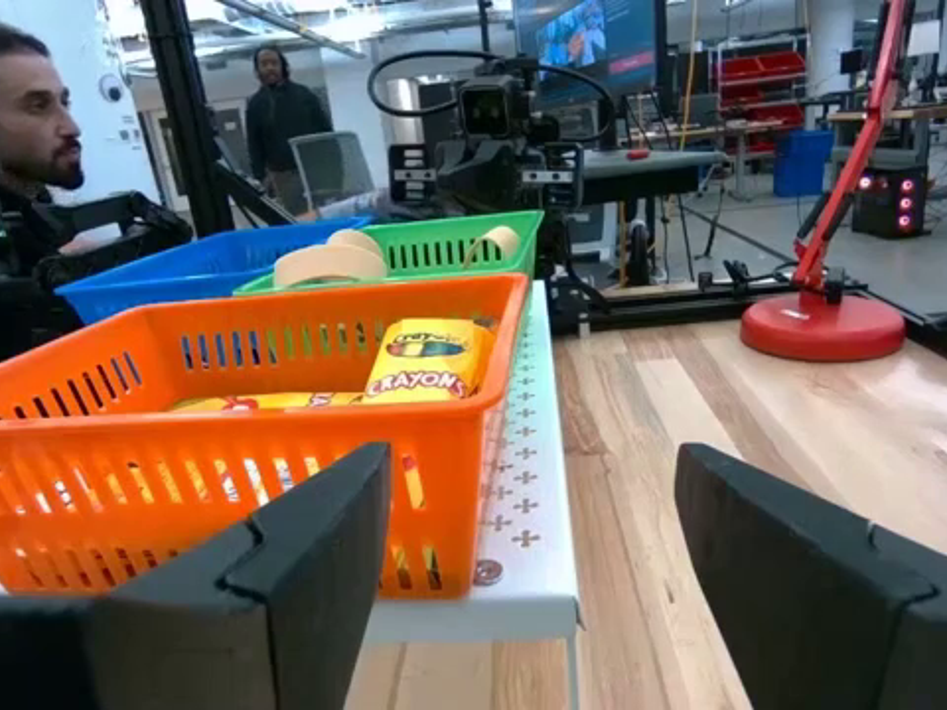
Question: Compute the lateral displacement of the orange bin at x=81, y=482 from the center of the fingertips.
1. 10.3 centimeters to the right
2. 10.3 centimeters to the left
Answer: 2.

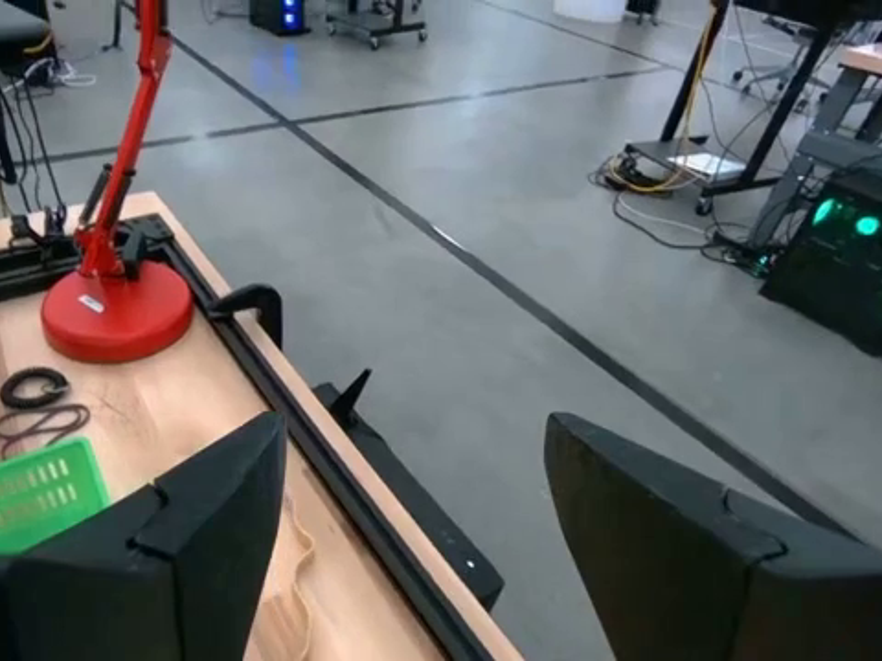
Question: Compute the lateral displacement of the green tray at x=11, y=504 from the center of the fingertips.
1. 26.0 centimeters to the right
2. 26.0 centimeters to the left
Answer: 2.

